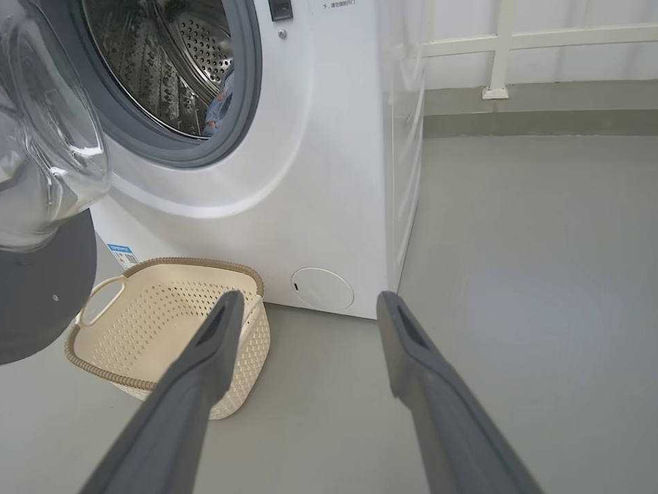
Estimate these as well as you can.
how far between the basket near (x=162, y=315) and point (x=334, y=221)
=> 410 millimeters
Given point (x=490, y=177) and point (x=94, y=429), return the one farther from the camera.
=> point (x=490, y=177)
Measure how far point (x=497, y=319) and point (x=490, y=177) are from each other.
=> 482 millimeters
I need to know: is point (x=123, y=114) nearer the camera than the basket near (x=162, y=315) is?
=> yes
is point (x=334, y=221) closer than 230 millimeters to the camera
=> no
